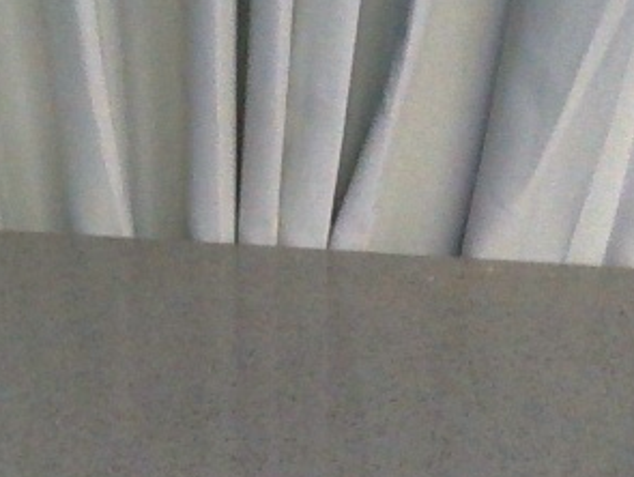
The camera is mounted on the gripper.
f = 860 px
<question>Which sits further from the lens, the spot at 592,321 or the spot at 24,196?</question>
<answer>spot at 24,196</answer>
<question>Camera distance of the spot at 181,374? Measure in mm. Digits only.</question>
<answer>520</answer>
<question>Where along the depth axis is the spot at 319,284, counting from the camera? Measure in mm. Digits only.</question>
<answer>634</answer>
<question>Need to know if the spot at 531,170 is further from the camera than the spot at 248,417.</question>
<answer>yes</answer>
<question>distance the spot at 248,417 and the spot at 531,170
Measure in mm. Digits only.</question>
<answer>278</answer>
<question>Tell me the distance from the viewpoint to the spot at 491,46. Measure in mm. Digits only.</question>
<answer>622</answer>
